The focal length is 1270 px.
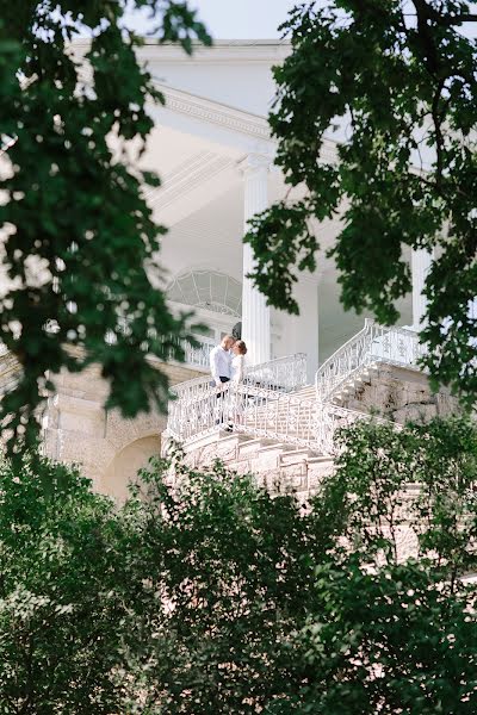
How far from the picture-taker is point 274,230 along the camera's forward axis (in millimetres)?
8562

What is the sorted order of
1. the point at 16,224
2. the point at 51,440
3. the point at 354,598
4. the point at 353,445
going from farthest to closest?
the point at 51,440 > the point at 353,445 > the point at 354,598 > the point at 16,224

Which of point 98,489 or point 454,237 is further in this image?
point 98,489

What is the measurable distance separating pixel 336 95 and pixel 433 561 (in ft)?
11.7

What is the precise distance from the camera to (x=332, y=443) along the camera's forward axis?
15906mm

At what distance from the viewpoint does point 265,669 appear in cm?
882

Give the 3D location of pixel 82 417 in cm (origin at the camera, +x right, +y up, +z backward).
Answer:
(-260, -100, -2119)

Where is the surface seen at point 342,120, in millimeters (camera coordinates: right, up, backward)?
(2096, 4755, -25516)

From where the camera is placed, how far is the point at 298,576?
964 cm

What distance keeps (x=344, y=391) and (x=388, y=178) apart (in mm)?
11273

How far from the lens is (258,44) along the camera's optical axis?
25.0 m

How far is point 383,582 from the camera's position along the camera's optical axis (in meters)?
8.43

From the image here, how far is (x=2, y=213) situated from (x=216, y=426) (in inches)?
507

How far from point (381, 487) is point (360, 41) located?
3822 millimetres

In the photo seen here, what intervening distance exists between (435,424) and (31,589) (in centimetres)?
359

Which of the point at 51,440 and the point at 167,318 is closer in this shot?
the point at 167,318

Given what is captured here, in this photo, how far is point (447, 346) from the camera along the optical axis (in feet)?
28.1

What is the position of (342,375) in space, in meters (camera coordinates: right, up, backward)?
(1.66, -0.29, -20.27)

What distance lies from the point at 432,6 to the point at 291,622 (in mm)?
4484

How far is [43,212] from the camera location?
4.77 m

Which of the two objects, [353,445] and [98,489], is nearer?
[353,445]

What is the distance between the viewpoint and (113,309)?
16.2 ft

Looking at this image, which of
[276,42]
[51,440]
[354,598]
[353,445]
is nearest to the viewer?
[354,598]
